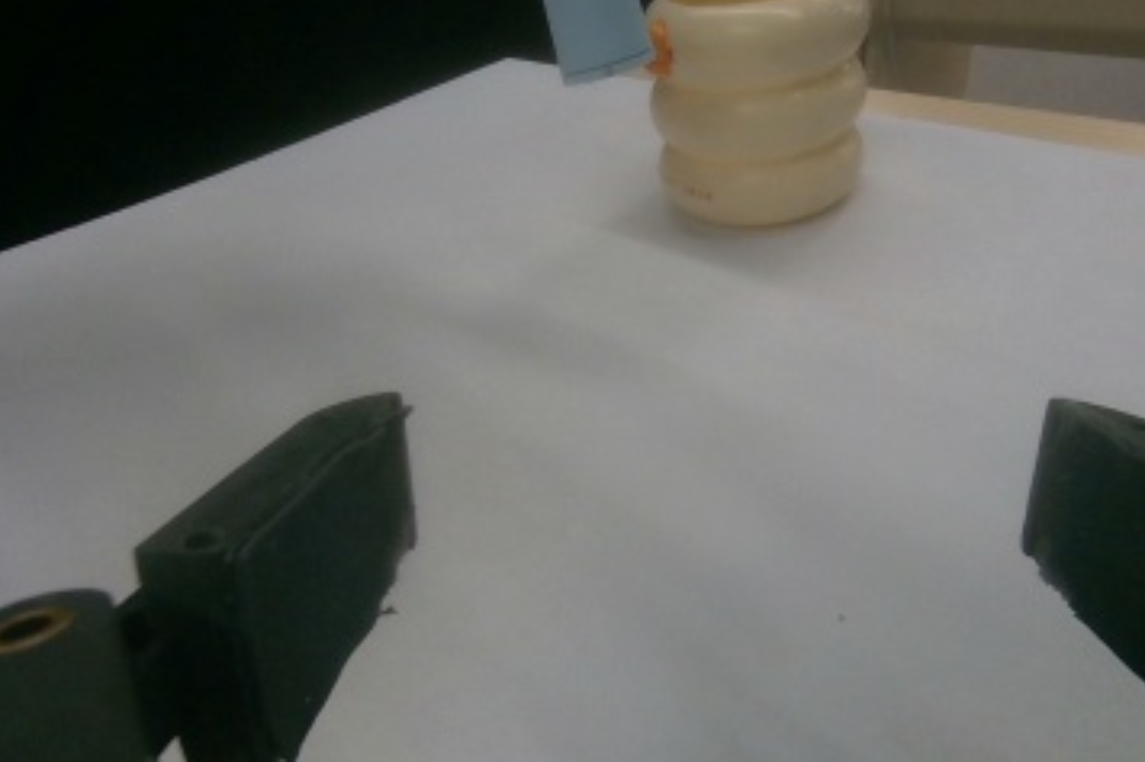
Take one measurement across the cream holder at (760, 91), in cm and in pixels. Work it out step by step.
True size ≈ 9.6 cm
Opposite edges: (651, 107), (860, 107)
Apparent size = 860 - 651 = 209 px
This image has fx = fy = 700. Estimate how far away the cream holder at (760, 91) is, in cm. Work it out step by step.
Depth = focal length * true size / apparent size = 700 * 9.6 / 209 = 32.2 cm
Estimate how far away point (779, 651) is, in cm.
17.6
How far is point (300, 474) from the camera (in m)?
0.069
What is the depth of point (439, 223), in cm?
39.7
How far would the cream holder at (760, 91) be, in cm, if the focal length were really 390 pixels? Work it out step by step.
Depth = focal length * true size / apparent size = 390 * 9.6 / 209 = 17.9 cm
